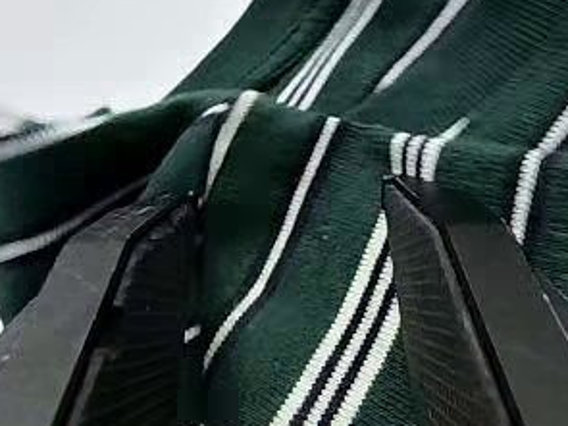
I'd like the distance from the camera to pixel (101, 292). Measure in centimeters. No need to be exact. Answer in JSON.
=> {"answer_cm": 7}
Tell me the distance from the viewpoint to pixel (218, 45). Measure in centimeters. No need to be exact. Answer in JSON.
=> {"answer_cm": 19}
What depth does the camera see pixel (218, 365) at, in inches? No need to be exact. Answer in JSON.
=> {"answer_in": 5}
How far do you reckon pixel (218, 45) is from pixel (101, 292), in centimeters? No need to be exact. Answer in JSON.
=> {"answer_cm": 14}
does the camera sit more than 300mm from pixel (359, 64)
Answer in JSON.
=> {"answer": false}
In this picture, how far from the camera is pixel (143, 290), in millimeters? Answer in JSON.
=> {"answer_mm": 74}
